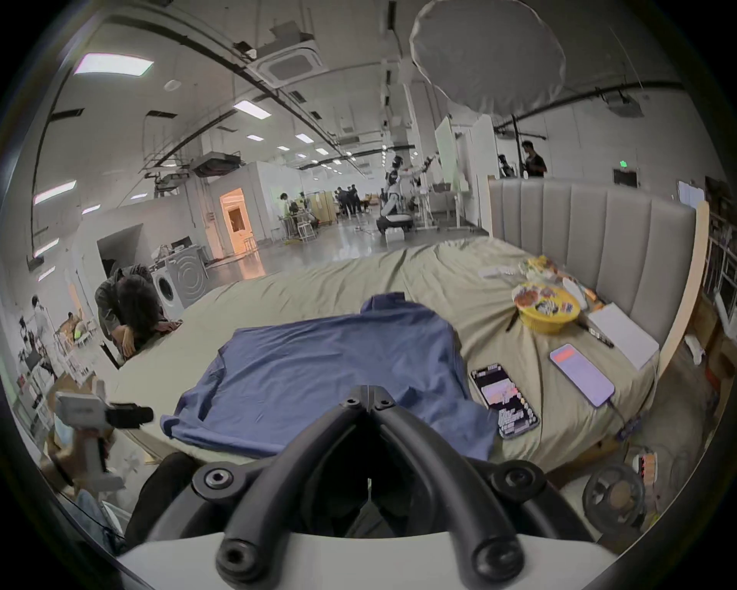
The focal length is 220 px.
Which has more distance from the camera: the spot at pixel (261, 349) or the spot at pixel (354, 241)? spot at pixel (354, 241)
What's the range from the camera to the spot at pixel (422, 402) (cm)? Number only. 32
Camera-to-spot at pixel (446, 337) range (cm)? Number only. 45
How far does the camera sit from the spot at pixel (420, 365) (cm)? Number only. 41
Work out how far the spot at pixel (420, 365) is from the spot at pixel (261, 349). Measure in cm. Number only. 43
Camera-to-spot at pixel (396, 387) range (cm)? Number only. 37
